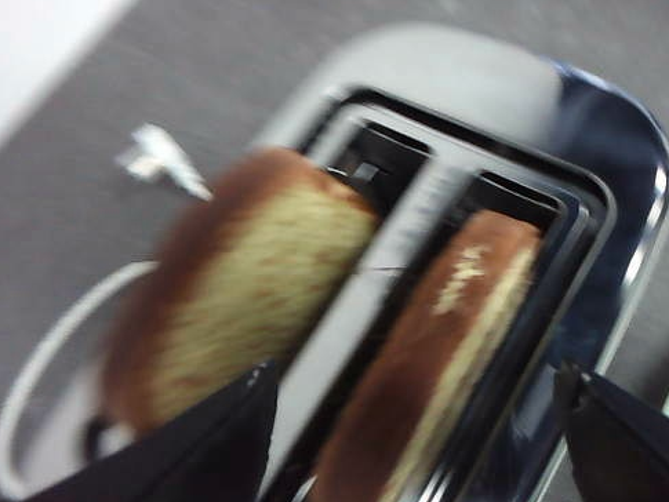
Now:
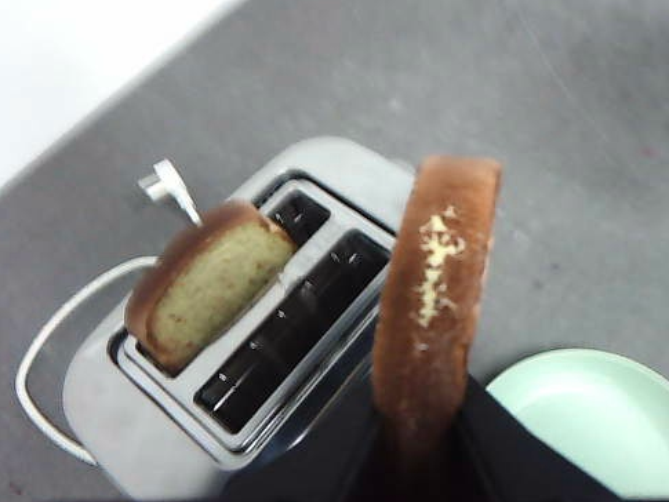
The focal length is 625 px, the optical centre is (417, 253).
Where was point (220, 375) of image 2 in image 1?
[290, 472]
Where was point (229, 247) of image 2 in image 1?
[264, 237]
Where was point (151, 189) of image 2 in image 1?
[136, 166]
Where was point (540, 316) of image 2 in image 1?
out of view
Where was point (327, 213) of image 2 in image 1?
[422, 149]
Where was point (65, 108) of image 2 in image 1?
[11, 77]
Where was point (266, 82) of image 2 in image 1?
[267, 3]
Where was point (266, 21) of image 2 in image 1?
out of view
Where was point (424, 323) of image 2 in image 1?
moved
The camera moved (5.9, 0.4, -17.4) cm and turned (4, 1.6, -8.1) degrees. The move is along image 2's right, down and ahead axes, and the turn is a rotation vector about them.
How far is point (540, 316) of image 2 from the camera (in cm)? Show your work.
Match in image 1: out of view, so can't triangulate
Depth ≈ 55.5 cm
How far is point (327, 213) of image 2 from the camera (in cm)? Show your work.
Match in image 1: (422, 149)
Lens distortion: small
Without the rotation = (422, 149) rotated by (-4, -1.6, 8.1) degrees = (416, 194)
Parallax in x = 416 - 327 = 89 px
Pixels from centre = 416 - 417 = -1 px
Depth = (focal length * move right - pixels from centre * move ahead) / parallax = (625 * 5.9 - (-1) * (-17.4)) / 89 = (3687.5 - 17.4) / 89 = 3670.1 / 89 = 41.2 cm
